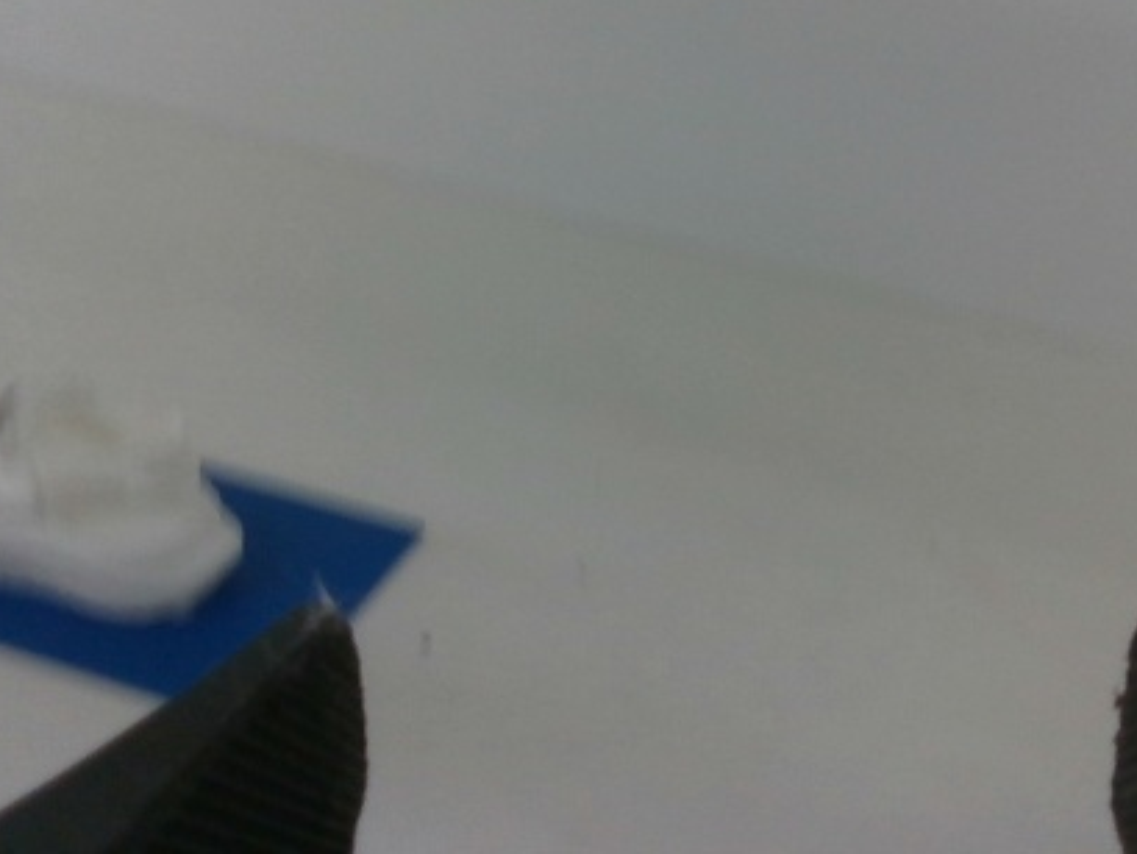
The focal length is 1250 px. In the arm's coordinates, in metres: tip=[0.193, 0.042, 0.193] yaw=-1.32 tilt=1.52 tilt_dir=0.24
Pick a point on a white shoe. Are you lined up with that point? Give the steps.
White shoe: at (43, 493)
Spot straight below the gripper: below the image
Error right in the image: about -0.168 m
Error up in the image: about 0.209 m
Image right, in the arm's axes = (cos(yaw), sin(yaw)) = (cos(-1.32), sin(-1.32)) = (0.248, -0.969)
Image up, in the arm's axes = (-sin(yaw), cos(yaw)) = (0.969, 0.248)
Move = error right * image right + error up * image up = -0.168 * (0.248, -0.969) + 0.209 * (0.969, 0.248) = (0.161, 0.215) m
Target = tip + move = (0.193, 0.042) + (0.161, 0.215) = (0.354, 0.257) m
Length of the move = sqrt(0.161^2 + 0.215^2) = 0.269 m
Lined up (within 0.02 m)? 0.269 >= 0.02, so no
